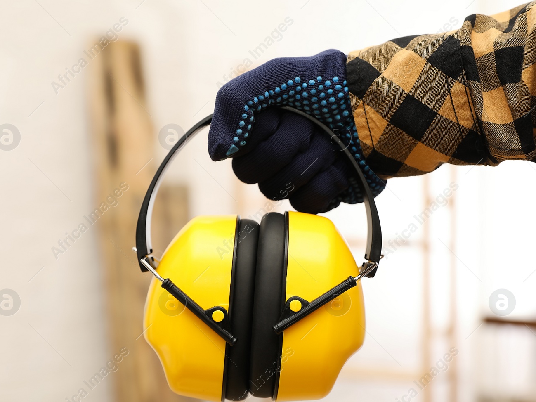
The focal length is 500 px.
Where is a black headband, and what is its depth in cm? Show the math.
Pixel: (157, 178)
Edges: (143, 199), (373, 199)
Apparent span = 373 - 143 = 230 px
Real span ≈ 13.7 cm
Distance from the camera = focal length * real span / apparent span = 500 * 13.7 / 230 = 29.8 cm
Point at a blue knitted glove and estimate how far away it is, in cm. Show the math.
Pixel: (290, 133)
Edges: (242, 74), (352, 202)
Apparent span = sqrt((352 - 242)^2 + (202 - 74)^2) = 169 px
Real span ≈ 10.7 cm
Distance from the camera = focal length * real span / apparent span = 500 * 10.7 / 169 = 31.7 cm
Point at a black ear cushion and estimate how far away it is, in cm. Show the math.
Pixel: (268, 305)
Edges: (262, 396), (274, 212)
Apparent span = sqrt((274 - 262)^2 + (396 - 212)^2) = 184 px
Real span ≈ 10.1 cm
Distance from the camera = focal length * real span / apparent span = 500 * 10.1 / 184 = 27.4 cm
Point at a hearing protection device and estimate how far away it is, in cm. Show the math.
Pixel: (254, 299)
Edges: (145, 311), (373, 275)
Apparent span = sqrt((373 - 145)^2 + (311 - 275)^2) = 231 px
Real span ≈ 12.8 cm
Distance from the camera = focal length * real span / apparent span = 500 * 12.8 / 231 = 27.7 cm
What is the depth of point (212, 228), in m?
0.29
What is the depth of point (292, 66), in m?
0.31
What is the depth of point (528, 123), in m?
0.29
